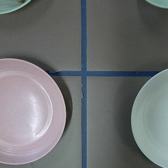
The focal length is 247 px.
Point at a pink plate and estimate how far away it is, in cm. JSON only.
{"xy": [12, 109], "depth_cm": 48.9}
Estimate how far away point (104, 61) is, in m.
0.475
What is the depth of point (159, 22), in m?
0.464
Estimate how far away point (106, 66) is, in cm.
47.6
